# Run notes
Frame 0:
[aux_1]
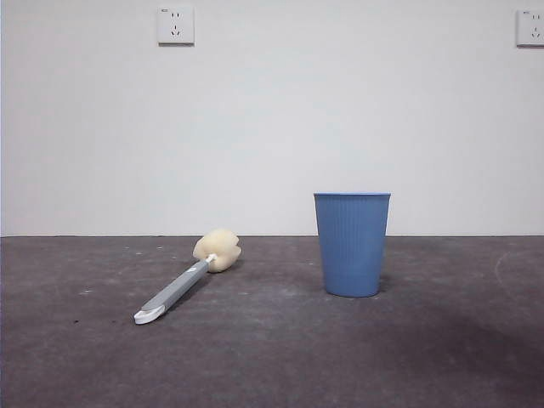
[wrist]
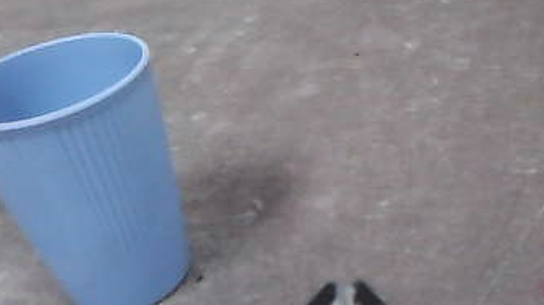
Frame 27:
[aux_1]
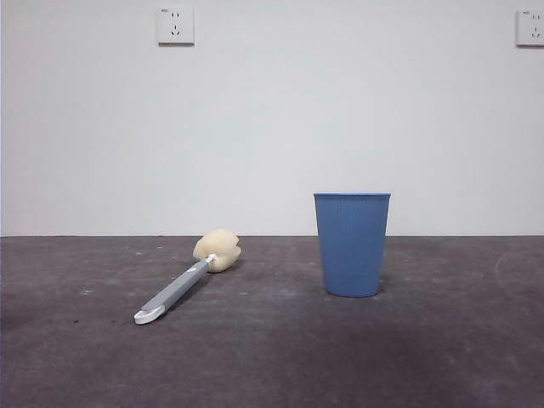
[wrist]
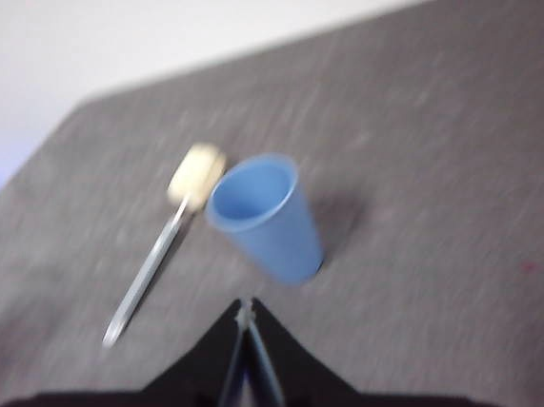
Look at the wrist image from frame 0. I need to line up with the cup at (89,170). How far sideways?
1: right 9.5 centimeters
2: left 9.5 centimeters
2
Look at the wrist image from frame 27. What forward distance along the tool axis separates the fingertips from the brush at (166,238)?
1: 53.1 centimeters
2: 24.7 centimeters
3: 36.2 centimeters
3
